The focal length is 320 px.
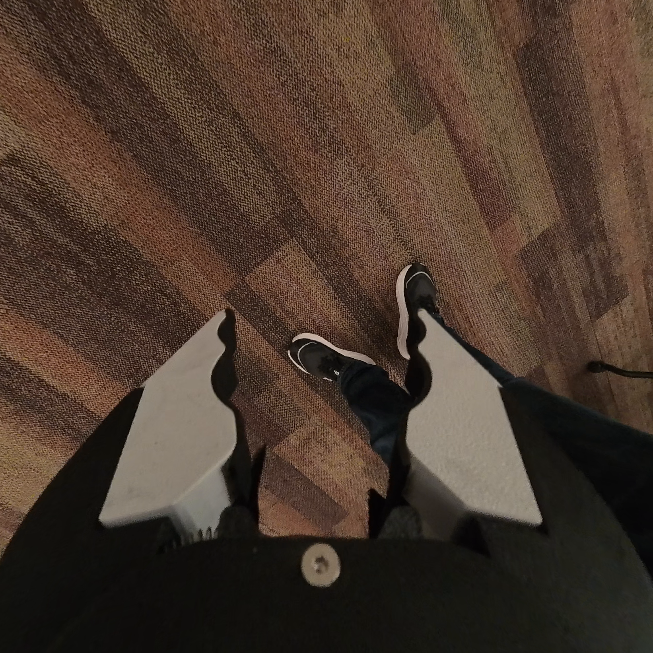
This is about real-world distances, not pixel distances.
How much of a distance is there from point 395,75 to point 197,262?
68.8 centimetres

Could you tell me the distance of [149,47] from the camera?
69.7cm

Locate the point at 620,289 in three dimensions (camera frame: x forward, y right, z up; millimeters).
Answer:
(1284, 1154, 139)

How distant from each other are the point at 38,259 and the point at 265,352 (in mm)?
587

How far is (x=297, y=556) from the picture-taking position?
0.048 meters

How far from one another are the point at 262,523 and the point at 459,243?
4.025 feet

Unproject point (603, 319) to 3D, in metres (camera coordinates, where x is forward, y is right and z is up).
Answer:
(1.311, 1.115, 0.024)

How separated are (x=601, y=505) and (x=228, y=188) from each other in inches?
35.24

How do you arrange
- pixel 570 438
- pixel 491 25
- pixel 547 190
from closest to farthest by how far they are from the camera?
1. pixel 570 438
2. pixel 491 25
3. pixel 547 190

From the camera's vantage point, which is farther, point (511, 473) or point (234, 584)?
point (511, 473)

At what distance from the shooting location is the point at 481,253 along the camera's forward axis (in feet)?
3.500

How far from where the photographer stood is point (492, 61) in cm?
88.9

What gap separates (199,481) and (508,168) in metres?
1.205

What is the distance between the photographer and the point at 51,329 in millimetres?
806

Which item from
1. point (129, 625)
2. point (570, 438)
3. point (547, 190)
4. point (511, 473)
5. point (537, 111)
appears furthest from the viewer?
point (547, 190)

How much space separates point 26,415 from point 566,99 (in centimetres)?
176.6

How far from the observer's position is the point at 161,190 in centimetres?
78.0

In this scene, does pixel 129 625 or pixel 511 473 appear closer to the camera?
pixel 129 625

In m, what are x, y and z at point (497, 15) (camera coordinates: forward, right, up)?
(0.857, 0.429, 0.781)

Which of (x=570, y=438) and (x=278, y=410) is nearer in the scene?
(x=570, y=438)

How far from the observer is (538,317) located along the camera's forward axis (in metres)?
1.220

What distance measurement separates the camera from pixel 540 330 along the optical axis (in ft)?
4.090

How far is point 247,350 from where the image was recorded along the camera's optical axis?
961 millimetres
